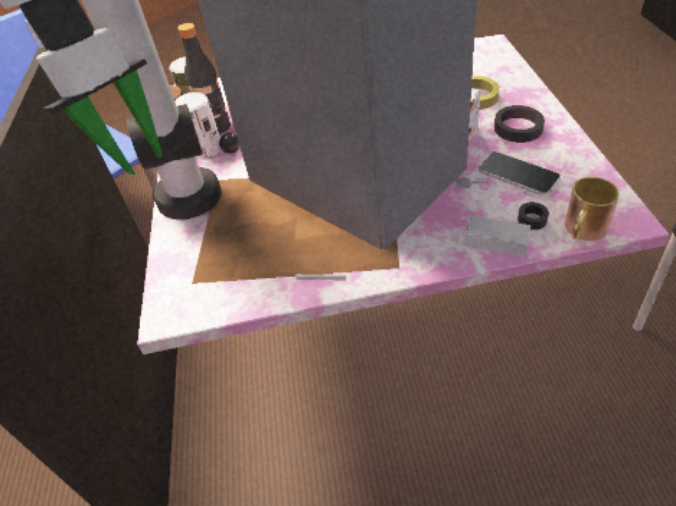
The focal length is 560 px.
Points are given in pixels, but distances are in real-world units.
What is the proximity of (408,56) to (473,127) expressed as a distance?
41.1cm

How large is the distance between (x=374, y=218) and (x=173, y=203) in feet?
1.231

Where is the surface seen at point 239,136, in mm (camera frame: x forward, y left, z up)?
(1028, 175, 213)

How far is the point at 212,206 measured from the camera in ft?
3.484

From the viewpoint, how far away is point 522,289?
1.905 metres

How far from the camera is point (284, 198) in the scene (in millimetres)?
1061

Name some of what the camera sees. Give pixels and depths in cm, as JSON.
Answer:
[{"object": "bottle", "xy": [203, 77], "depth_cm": 113.5}, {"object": "block", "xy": [497, 235], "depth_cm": 89.7}, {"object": "can", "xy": [202, 123], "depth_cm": 111.3}]

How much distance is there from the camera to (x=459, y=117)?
37.35 inches

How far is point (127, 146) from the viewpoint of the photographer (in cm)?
192.8

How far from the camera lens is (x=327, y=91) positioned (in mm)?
782

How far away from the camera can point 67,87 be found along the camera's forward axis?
0.551 m

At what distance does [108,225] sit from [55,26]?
102.8 cm

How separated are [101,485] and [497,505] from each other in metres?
0.934

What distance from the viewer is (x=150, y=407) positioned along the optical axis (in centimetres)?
157.1

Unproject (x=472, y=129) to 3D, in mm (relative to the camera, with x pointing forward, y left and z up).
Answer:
(1115, -274, 253)

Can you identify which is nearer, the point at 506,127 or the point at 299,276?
the point at 299,276

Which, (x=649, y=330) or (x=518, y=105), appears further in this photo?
(x=649, y=330)
